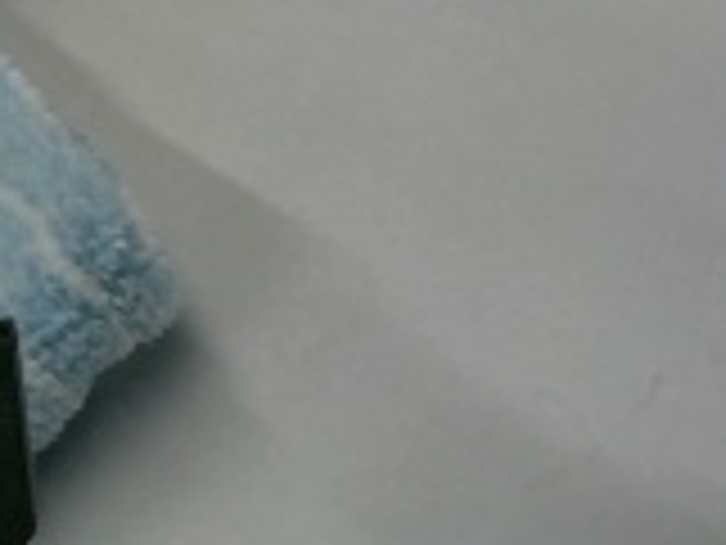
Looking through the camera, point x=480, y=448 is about 14.4cm away.
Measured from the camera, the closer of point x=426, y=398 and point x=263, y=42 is point x=426, y=398.
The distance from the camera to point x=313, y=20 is 21.3cm.
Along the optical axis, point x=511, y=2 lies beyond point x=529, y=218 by 3.3cm.
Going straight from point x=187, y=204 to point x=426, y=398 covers 6.6cm.
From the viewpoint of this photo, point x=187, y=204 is 18.9cm away.
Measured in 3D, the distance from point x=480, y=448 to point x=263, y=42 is 10.8cm.
